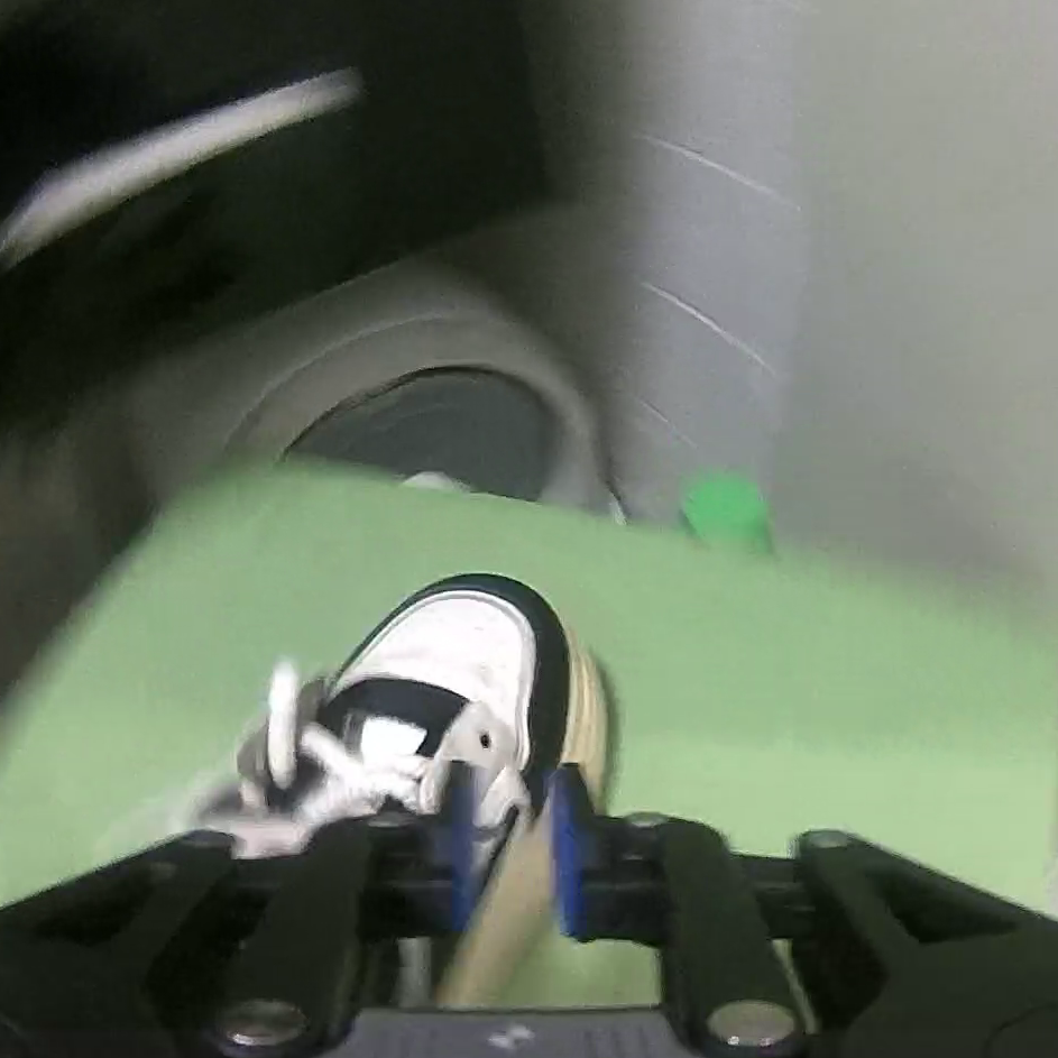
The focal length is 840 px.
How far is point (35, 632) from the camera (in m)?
0.814
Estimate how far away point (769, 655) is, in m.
0.327
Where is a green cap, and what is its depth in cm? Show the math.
Location: (725, 507)
Opposite edges: (682, 501), (768, 517)
Apparent span = √((768 − 682)² + (517 − 501)²) = 87 px
Actual span ≈ 4.8 cm
Depth = focal length × actual span / apparent span = 840 × 4.8 / 87 = 46.3 cm
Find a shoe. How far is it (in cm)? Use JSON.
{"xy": [476, 674], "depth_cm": 23.2}
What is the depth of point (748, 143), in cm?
35.8
